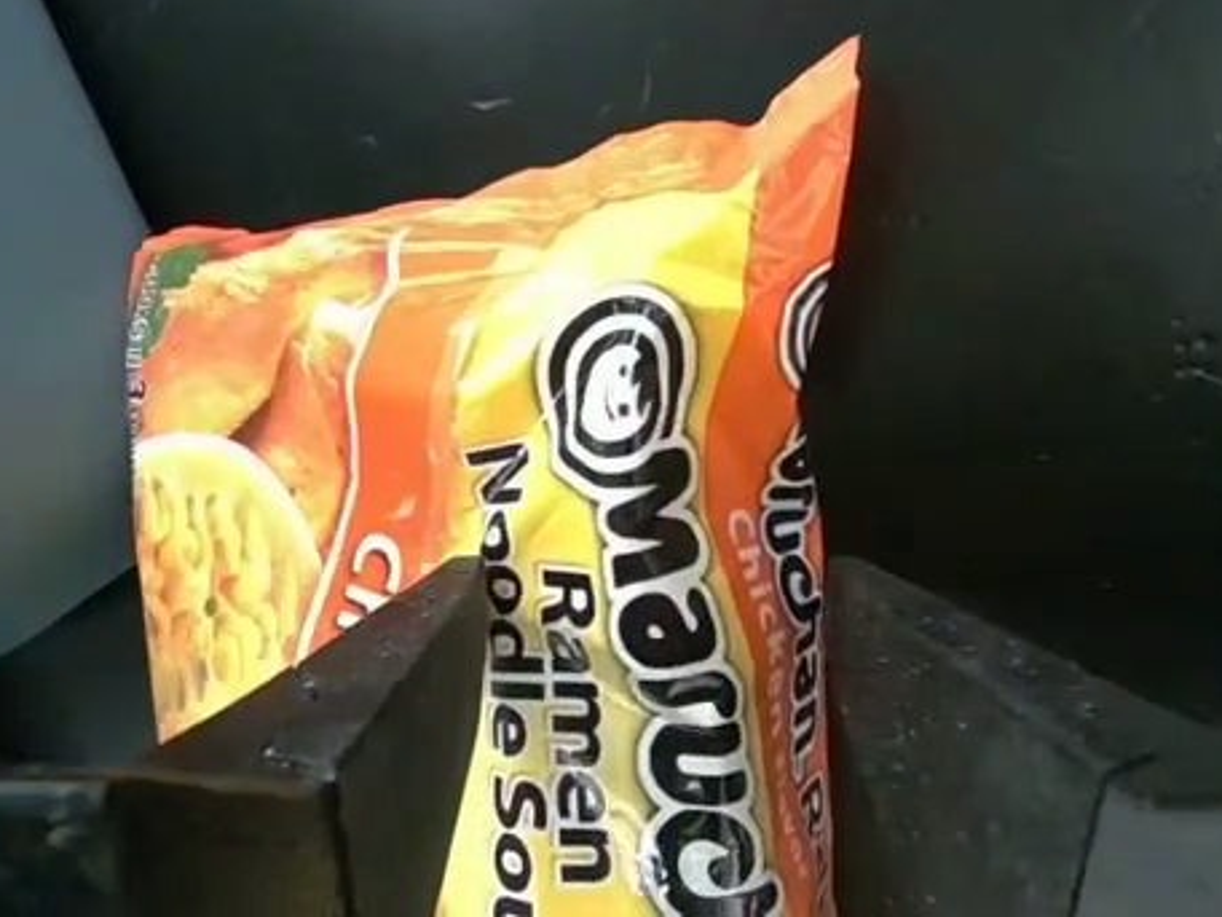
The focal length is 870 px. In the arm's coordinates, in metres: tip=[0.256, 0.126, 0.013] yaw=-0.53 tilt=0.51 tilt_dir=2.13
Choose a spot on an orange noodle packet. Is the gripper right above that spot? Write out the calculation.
Orange noodle packet: pixel (515, 596)
Where the gripper would land: (659, 593)
Gap right in the image ~ -0.009 m
Gap up in the image ~ 0.004 m
Image right, in the arm's axes = (cos(yaw), sin(yaw)) = (cos(-0.53), sin(-0.53)) = (0.863, -0.506)
Image up, in the arm's axes = (-sin(yaw), cos(yaw)) = (0.506, 0.863)
Move = gap right * image right + gap up * image up = -0.009 * (0.863, -0.506) + 0.004 * (0.506, 0.863) = (-0.006, 0.008) m
Target = tip + move = (0.256, 0.126) + (-0.006, 0.008) = (0.250, 0.134) m
Distance to move = sqrt((-0.006)**2 + 0.008**2) = 0.010 m
Lined up (within 0.02 m)? 0.010 < 0.02, so yes
